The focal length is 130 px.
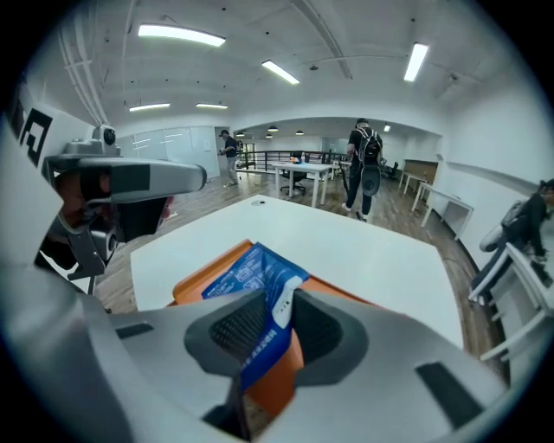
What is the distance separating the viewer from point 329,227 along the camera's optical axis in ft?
1.28

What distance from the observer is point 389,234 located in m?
0.34

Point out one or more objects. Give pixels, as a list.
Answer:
- packet (251, 275)

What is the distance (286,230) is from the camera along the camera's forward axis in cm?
37.8

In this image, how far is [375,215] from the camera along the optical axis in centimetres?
205.0

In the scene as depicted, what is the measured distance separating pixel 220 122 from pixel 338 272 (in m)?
6.45

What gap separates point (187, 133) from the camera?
3693mm

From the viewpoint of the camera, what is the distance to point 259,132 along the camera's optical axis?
4.85 metres

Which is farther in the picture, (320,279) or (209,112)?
(209,112)

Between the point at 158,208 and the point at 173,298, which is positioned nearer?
the point at 158,208

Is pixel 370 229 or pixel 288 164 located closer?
pixel 370 229

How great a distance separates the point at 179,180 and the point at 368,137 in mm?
2187

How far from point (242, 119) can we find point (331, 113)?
3.49 metres

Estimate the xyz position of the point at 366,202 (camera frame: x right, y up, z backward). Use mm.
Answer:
(1387, 349, -1821)

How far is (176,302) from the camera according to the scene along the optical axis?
0.12 metres

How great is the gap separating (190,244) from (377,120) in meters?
4.56

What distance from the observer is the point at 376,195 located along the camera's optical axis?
296.5 centimetres

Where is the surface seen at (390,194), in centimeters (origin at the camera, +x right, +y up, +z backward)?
(337.8, 90.1, -317.6)
